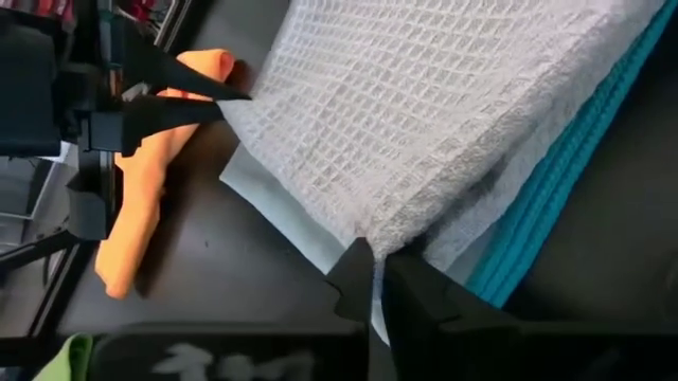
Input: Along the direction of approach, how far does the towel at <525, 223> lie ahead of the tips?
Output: About 0.006 m along the axis.
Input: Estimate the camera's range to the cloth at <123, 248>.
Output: Roughly 0.320 m from the viewpoint.
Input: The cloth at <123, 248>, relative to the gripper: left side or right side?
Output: Left, judging by the image.
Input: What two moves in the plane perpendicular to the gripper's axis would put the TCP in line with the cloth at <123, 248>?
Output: Shift 0.215 m left and 0.106 m down.
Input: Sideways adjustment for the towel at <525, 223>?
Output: Maybe 0.051 m right.
